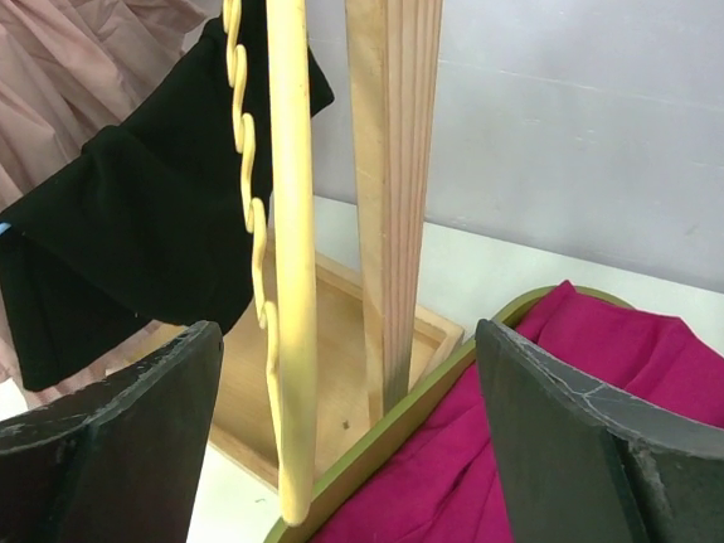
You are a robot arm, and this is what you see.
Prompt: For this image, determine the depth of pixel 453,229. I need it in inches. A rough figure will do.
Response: 29 in

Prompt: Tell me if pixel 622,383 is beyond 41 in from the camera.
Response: no

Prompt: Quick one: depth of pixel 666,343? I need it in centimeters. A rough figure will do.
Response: 42 cm

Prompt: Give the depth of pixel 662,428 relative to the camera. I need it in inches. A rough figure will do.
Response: 3 in

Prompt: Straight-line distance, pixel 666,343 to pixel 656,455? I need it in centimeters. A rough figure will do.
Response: 41 cm

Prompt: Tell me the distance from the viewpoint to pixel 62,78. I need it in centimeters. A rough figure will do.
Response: 32 cm

